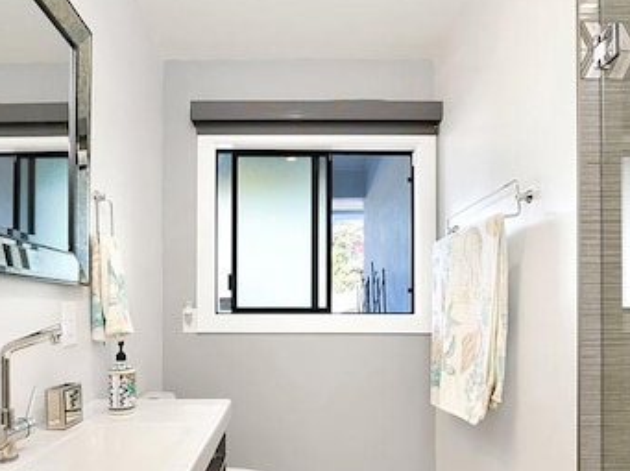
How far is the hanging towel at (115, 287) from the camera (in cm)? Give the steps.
Endpoints: (113, 235), (113, 340)
Physical size ≈ 33.7 cm
Apparent size = 340 − 235 = 105 px
Focal length ≈ 530 px
Depth = focal length × physical size / apparent size = 530 × 33.7 / 105 = 170.1 cm
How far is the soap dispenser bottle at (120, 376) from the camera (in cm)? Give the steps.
Endpoints: (122, 340), (122, 412)
Physical size ≈ 22.1 cm
Apparent size = 412 − 340 = 72 px
Depth = focal length × physical size / apparent size = 530 × 22.1 / 72 = 162.7 cm
